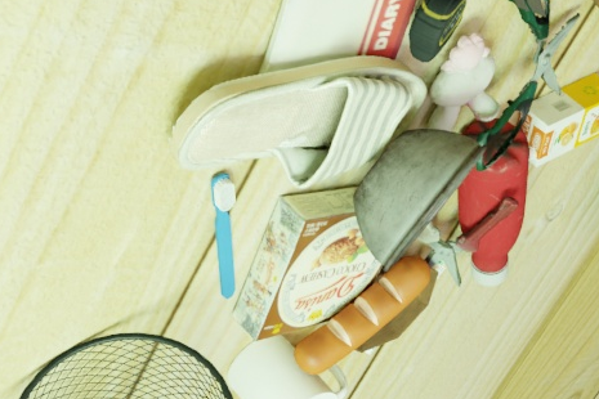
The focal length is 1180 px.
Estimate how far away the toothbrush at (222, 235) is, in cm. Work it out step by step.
Edge pixels: (222, 171), (222, 297)
Physical size across the view ≈ 11.1 cm
Apparent size = 297 - 171 = 126 px
Depth = focal length * physical size / apparent size = 1180 * 11.1 / 126 = 104.0 cm
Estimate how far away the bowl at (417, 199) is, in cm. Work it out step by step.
Edge pixels: (471, 137), (376, 261)
Physical size across the view ≈ 14.1 cm
Apparent size = sqrt((471 - 376)^2 + (261 - 137)^2) = 156 px
Depth = focal length * physical size / apparent size = 1180 * 14.1 / 156 = 106.7 cm
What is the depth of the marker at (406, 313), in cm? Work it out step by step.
Edge pixels: (437, 272), (365, 351)
Physical size across the view ≈ 12.0 cm
Apparent size = sqrt((437 - 365)^2 + (351 - 272)^2) = 107 px
Depth = focal length * physical size / apparent size = 1180 * 12.0 / 107 = 132.3 cm
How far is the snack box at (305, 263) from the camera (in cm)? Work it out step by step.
Edge pixels: (301, 193), (301, 336)
Physical size across the view ≈ 13.8 cm
Apparent size = 336 - 193 = 143 px
Depth = focal length * physical size / apparent size = 1180 * 13.8 / 143 = 113.9 cm
